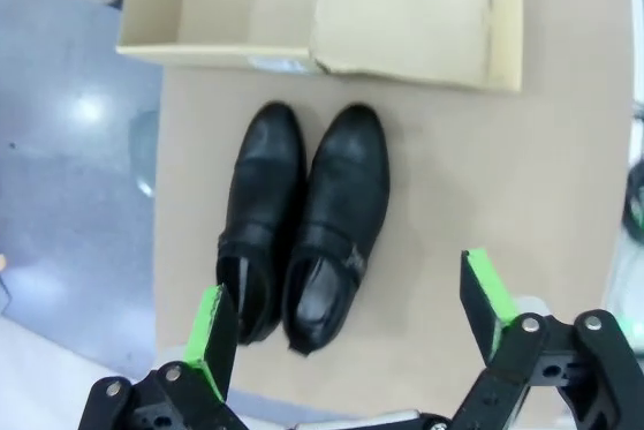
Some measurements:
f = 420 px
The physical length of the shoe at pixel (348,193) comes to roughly 10.4 in.
